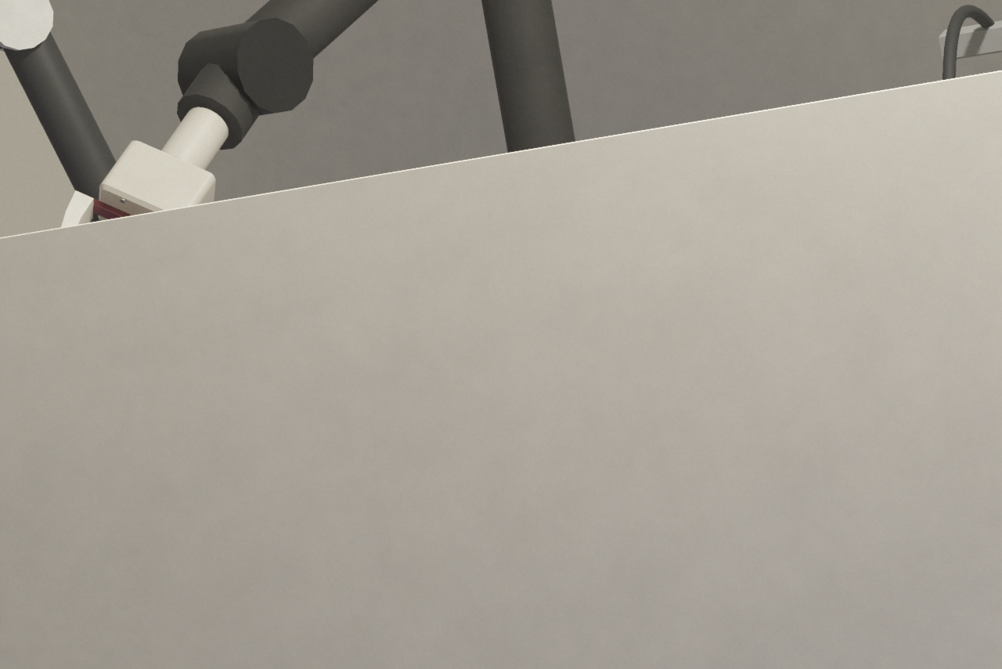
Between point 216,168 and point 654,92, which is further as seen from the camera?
point 216,168

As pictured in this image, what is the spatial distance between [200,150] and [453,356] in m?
0.571

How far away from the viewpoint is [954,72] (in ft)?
8.893

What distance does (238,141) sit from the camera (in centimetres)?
278.6

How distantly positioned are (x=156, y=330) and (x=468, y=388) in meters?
0.226

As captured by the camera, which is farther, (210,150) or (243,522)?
(210,150)

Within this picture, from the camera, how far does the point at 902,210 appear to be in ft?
7.309

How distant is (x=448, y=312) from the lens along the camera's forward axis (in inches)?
88.45

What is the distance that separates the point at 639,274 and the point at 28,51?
85.0 cm

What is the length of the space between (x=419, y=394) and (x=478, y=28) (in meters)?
5.068

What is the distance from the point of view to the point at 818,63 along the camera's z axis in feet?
21.930

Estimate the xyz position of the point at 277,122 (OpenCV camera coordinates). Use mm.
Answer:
(-547, -519, 7730)

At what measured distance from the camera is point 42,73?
287.3cm

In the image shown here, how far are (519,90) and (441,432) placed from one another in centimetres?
76.4

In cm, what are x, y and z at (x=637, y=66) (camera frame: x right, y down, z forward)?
(30.3, -59.2, 699.3)

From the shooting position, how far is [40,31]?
112.64 inches

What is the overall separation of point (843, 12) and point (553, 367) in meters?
4.480

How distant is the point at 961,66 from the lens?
21.197 feet

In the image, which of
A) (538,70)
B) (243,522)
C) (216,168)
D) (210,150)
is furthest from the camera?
(216,168)

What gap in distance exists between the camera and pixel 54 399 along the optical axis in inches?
89.09

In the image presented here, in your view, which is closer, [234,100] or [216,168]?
[234,100]

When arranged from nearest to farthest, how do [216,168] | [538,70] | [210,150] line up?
[210,150]
[538,70]
[216,168]

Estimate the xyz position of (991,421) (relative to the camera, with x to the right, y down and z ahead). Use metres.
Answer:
(0.348, 0.062, 2.240)
